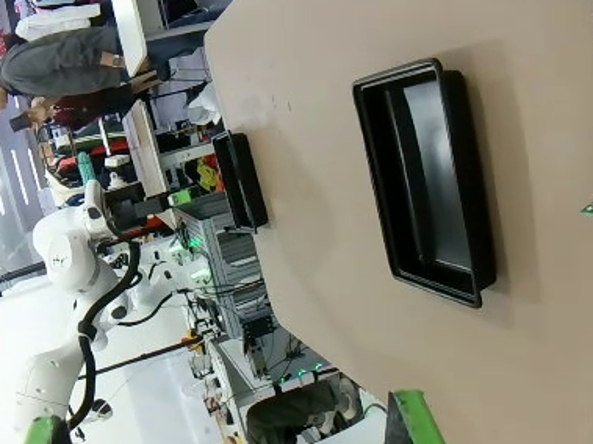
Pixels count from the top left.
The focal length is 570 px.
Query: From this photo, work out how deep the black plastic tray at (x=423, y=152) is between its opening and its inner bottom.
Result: 2.8 cm
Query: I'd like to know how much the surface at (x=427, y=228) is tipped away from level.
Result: 6°
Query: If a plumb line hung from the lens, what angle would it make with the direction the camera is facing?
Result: 72°
